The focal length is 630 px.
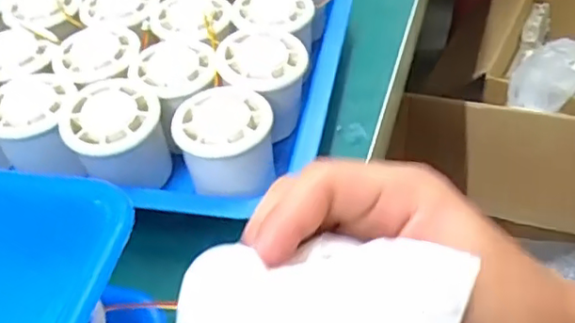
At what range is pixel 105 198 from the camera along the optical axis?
0.29 metres

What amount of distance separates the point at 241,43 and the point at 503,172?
0.61 m

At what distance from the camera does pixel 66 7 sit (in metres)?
0.46

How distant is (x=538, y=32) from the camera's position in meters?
1.15

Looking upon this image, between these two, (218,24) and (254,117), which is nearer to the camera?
(254,117)

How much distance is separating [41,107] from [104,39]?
0.226 feet

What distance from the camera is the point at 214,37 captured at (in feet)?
1.34

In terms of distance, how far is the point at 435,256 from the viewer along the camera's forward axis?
0.19 meters

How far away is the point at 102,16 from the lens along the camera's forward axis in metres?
0.45

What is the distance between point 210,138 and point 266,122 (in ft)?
0.11

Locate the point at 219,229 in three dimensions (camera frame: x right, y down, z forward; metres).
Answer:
(-0.037, 0.037, 0.346)

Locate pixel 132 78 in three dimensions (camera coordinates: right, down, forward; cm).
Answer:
(-9.6, -5.1, 38.8)

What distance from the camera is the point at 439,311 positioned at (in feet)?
0.63

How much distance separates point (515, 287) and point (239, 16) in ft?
0.93

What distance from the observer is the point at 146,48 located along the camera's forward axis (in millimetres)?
415

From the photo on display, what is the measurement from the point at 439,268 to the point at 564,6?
107.2 centimetres

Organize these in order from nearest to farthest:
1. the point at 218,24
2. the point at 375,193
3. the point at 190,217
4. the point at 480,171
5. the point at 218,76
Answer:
the point at 375,193
the point at 190,217
the point at 218,76
the point at 218,24
the point at 480,171

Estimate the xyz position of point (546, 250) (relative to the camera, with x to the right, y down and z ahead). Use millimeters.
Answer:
(417, 142, 1002)

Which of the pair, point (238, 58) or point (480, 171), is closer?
point (238, 58)

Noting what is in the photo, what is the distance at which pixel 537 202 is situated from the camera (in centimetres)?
89.1

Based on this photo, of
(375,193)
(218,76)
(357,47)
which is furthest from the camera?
(357,47)

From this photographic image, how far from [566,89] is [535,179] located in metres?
0.14

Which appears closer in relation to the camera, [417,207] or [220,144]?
[417,207]
